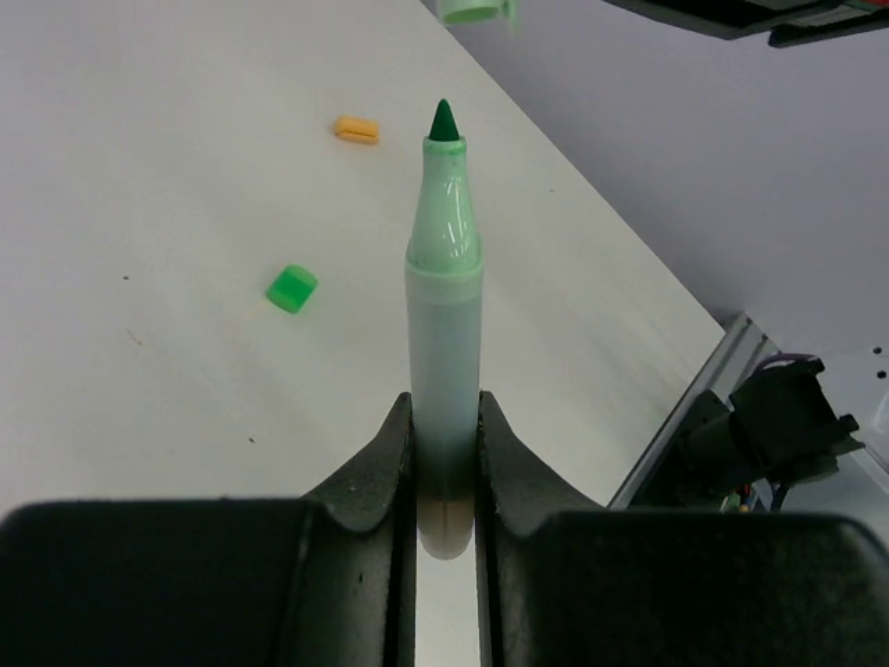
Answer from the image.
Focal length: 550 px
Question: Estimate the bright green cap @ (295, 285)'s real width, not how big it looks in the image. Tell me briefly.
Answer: Something like 2.6 centimetres.

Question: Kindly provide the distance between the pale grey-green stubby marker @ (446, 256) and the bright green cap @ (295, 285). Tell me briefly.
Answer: About 32.9 centimetres.

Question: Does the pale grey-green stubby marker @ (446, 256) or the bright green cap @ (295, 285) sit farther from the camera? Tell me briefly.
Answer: The bright green cap lies farther out.

